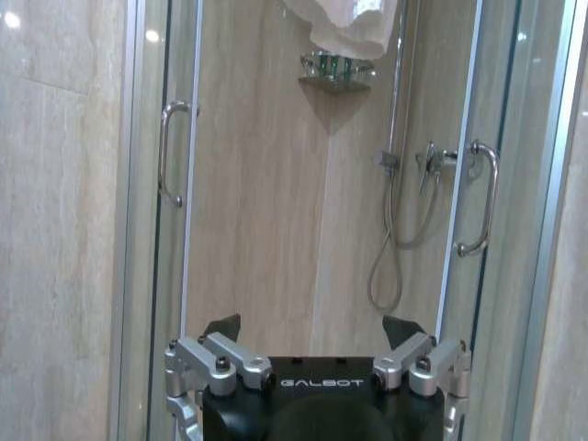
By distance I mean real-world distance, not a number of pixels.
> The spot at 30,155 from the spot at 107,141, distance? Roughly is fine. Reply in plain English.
About 7 in, straight-line.
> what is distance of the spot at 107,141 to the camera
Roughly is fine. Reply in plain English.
Estimated at 34 in.
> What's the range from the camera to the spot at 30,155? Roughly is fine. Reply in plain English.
Looks like 31 in.
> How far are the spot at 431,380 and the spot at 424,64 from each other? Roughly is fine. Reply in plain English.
Straight line: 43 in.
